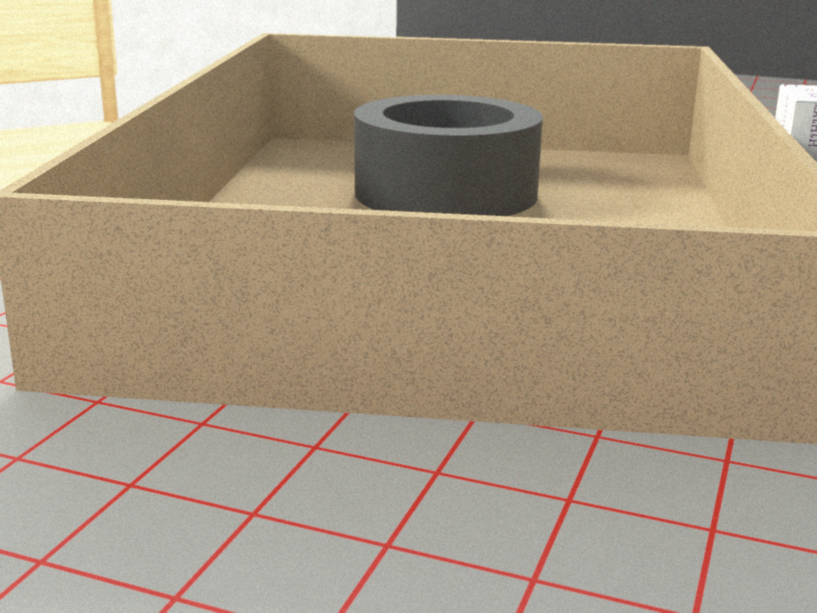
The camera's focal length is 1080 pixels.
**the depth at the spot at [203, 299] (mm)?**
379 mm

**Please tell me the depth of the spot at [768, 442] as seen from the camera. I need it in mm.**
374 mm

**Could you estimate how far the spot at [242, 443] is from the camera (mm)?**
367 mm

**Let me know the depth of the spot at [483, 312]. I need it in mm.**
369 mm

**Need to know if the spot at [427, 117] is further from the camera than the spot at [794, 344]. Return a boolean.**
True

**Say the depth of the spot at [189, 496]. I need it in mm.**
336 mm

